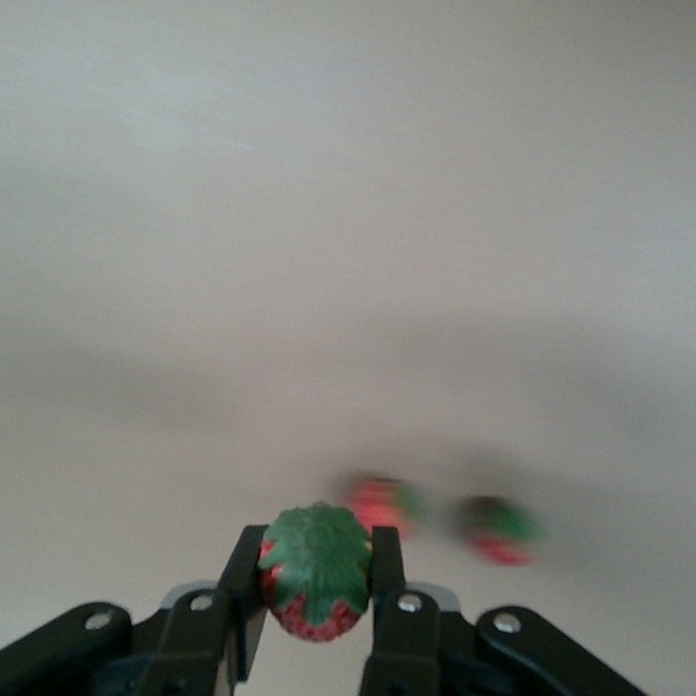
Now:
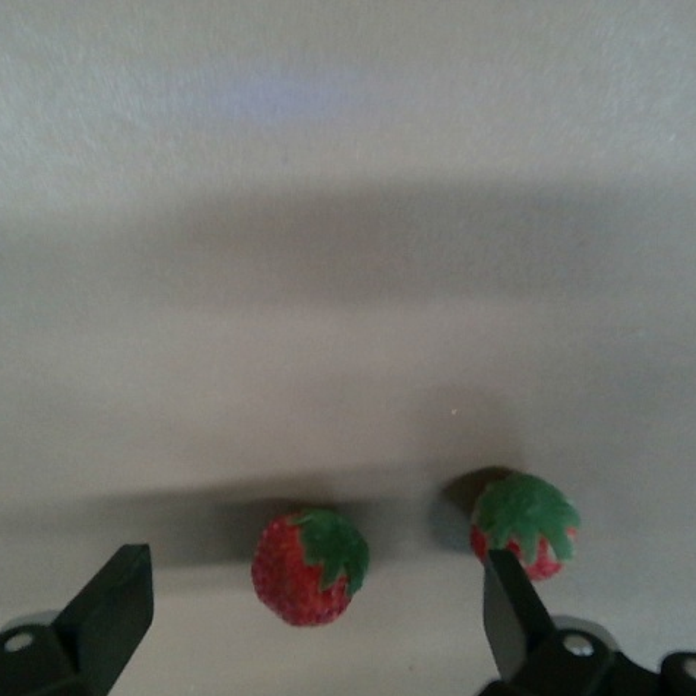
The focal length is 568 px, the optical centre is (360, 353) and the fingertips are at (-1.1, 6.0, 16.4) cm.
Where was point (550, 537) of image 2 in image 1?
[516, 538]
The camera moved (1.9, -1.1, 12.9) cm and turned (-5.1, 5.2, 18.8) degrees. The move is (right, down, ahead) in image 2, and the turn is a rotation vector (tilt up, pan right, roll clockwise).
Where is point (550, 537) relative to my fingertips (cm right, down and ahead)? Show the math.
Same point in image 1: (516, 538)
Lens distortion: small
Without the rotation = (516, 538) rotated by (5.1, -5.2, -18.8) degrees = (501, 432)
Parallax in y = 432 − 537 = -105 px
Pixels from centre = 432 − 353 = 79 px
Depth = (focal length × move down − pixels from centre × move ahead) ÷ parallax = (568 × (-1.1) − 79 × 12.9) ÷ (-105) = (-624.8 − 1019.1) ÷ (-105) = -1643.9 ÷ (-105) = 15.7 cm
Right of the camera = (x − centre x) × depth ÷ focal length = (550 − 360) × 15.7 ÷ 568 = 5.3 cm
Down from the camera = (y − centre y) × depth ÷ focal length = (537 − 353) × 15.7 ÷ 568 = 5.1 cm
Offset = (right, down, depth) − fingertips = (5.3, 5.1, 15.7) − (-1.1, 6.0, 16.4) = (6.4, -0.9, -0.7) cm
Between the fingers? no
